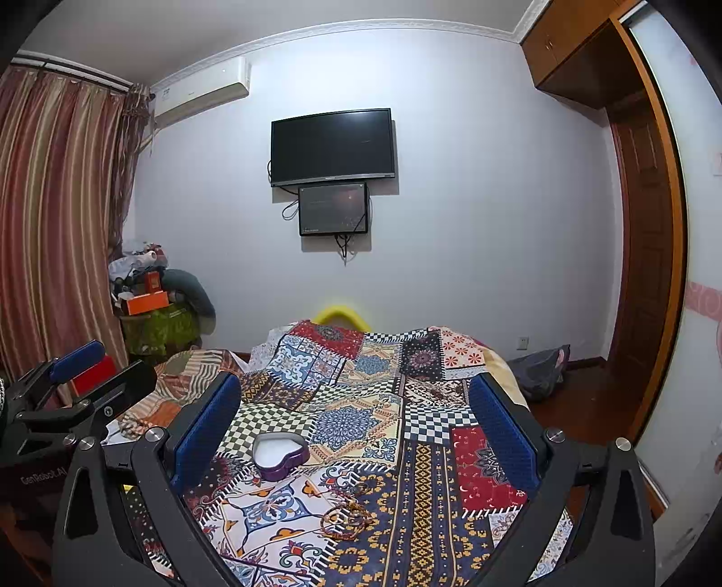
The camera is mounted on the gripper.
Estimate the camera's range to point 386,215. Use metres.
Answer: ~1.546 metres
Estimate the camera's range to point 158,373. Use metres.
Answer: ~1.056 metres
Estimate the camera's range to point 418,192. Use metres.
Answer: ~1.493 metres
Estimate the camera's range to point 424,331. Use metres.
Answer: ~0.990 metres
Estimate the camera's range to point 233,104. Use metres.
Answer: ~1.480 metres
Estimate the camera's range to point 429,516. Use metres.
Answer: ~0.262 metres
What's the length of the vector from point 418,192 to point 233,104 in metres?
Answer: ~1.425 metres
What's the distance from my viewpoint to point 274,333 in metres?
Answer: ~0.971 metres
